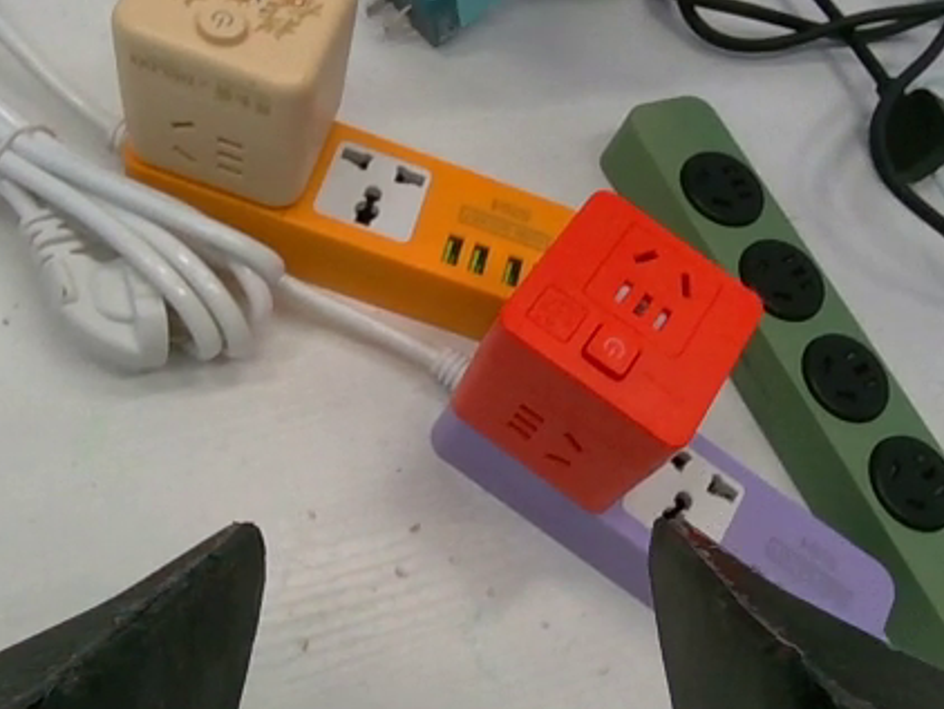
Q1. Tap the orange power strip on its left side, camera view. Does the orange power strip end up farther or closer, relative to the red cube socket?
A1. Closer.

Q2. To correct an aim that landed on the red cube socket when the orange power strip was the target, which way in the image should it move, right or left?
A2. Left.

Q3. Cropping in from just one edge, from which edge, top or bottom, would the red cube socket survive longer than the orange power strip?
A3. Top.

